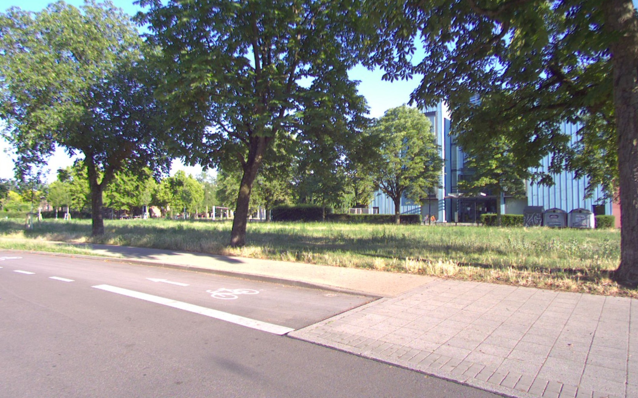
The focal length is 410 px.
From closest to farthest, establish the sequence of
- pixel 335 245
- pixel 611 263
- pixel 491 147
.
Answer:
pixel 611 263 → pixel 491 147 → pixel 335 245

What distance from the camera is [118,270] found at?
9813mm

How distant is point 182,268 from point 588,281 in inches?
322

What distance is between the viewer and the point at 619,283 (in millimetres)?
6595

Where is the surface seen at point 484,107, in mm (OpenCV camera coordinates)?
(4703, -2527, 11750)

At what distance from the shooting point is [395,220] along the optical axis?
1707 inches

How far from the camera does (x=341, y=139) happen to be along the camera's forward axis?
42.0ft

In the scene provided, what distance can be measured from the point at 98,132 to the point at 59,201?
69.7 m

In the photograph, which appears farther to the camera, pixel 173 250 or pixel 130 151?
pixel 130 151

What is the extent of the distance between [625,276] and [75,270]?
37.7 ft

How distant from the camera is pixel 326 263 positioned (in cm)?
980

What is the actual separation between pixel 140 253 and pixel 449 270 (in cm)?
945

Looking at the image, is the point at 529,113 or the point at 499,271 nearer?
the point at 499,271

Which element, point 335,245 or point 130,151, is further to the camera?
point 130,151

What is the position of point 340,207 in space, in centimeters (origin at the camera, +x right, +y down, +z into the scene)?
(274, 98, 5161)

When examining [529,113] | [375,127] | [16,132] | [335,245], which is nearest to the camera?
[529,113]

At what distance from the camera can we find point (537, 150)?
40.9 ft

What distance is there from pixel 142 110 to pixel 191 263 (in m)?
11.1

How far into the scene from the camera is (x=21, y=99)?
1528 cm

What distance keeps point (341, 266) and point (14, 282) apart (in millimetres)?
6993

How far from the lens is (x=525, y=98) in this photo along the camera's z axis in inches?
457

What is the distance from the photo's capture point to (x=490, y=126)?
38.5ft

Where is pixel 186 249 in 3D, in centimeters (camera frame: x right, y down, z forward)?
(-441, 164, 1340)
